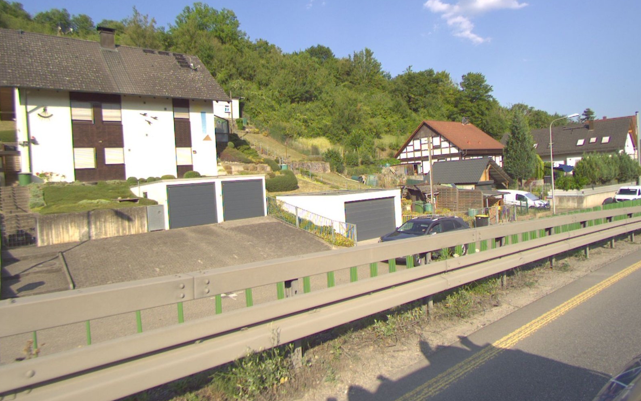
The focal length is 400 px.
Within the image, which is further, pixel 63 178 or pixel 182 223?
pixel 63 178

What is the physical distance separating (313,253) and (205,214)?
21.5ft

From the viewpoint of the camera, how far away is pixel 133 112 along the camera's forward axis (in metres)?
26.3

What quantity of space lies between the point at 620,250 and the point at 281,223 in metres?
15.2

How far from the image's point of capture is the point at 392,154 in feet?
196

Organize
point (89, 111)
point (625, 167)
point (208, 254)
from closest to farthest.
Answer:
1. point (208, 254)
2. point (89, 111)
3. point (625, 167)

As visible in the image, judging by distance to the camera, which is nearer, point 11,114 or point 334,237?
point 334,237

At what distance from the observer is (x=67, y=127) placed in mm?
23880

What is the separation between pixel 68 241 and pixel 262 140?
34.9 metres

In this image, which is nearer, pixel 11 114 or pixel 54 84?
pixel 54 84

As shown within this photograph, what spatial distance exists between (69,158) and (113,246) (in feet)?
36.2

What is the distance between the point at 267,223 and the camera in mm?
21468

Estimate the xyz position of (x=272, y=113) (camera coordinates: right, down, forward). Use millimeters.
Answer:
(-6658, -11553, 55024)

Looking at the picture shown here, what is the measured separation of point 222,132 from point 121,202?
2181 centimetres

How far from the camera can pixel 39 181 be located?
23.0 metres

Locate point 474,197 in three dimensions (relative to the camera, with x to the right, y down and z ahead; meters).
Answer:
(10.73, -0.23, 28.65)

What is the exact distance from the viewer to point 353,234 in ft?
64.4

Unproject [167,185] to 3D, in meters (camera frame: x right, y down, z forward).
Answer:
(-7.59, -0.73, 19.56)

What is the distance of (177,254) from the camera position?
1628cm

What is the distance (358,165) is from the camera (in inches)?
1822

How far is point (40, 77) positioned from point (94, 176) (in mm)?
6312

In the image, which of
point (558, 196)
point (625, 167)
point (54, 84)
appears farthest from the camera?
point (625, 167)

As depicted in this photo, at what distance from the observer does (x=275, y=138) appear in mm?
52033
